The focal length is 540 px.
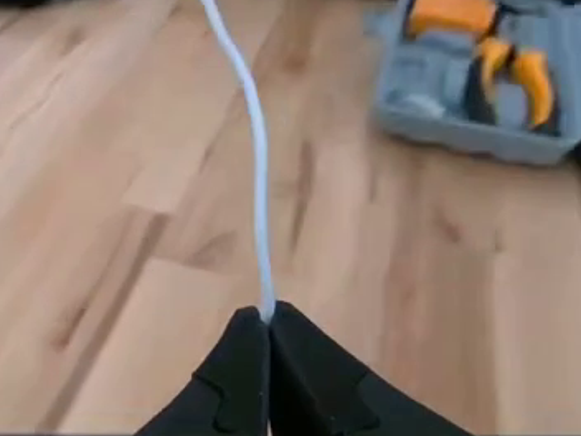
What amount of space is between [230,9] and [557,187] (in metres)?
0.305

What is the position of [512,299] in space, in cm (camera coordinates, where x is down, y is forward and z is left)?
(4.1, 28.2, -10.8)

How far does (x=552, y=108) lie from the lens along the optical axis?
37.7 centimetres

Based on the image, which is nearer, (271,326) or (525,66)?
(271,326)

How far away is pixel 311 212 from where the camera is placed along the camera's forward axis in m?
0.313

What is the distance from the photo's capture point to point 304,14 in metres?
0.487

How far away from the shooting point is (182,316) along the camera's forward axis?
25.3cm

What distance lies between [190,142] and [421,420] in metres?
0.304

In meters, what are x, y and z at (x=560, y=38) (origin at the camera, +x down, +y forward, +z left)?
(-0.132, 0.436, -0.197)

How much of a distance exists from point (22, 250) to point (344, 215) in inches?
7.05

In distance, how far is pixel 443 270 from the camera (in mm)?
292

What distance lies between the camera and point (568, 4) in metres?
0.498

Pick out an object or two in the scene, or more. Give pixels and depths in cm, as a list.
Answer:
- grey toolbox (558, 80): 39.9 cm

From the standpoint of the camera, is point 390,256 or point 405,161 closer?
point 390,256

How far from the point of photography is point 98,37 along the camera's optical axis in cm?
43.3

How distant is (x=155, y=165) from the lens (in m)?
0.328

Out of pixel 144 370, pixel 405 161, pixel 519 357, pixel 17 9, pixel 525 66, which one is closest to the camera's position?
pixel 144 370

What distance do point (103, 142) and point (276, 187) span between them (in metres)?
0.118
